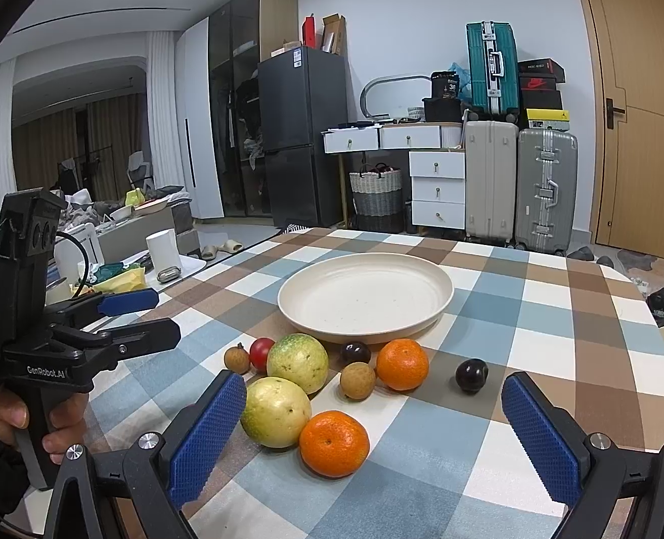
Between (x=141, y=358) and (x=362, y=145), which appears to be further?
(x=362, y=145)

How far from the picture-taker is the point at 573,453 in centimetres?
5.0

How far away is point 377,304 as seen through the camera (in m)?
0.365

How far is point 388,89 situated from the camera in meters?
2.136

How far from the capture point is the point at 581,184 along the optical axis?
64.70 inches

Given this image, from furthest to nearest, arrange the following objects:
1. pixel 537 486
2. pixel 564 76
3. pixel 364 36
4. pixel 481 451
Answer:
pixel 364 36
pixel 564 76
pixel 481 451
pixel 537 486

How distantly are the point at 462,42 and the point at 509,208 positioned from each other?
51.07 inches

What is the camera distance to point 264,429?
0.175m

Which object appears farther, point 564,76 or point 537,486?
point 564,76

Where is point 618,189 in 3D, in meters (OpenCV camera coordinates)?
(2.007, -0.639, 1.459)

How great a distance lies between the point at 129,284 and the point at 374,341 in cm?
69.9

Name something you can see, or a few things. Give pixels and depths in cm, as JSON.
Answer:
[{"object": "cream plate", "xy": [366, 296], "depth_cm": 38.5}, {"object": "white cup", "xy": [163, 249], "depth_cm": 82.8}]

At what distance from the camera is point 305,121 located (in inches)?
85.87

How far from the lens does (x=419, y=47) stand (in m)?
1.841

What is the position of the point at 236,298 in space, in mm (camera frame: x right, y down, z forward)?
(-140, 40, 441)

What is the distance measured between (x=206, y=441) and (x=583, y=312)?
398 mm

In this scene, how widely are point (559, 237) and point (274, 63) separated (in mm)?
2450

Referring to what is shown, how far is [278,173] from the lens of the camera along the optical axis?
2.539 m
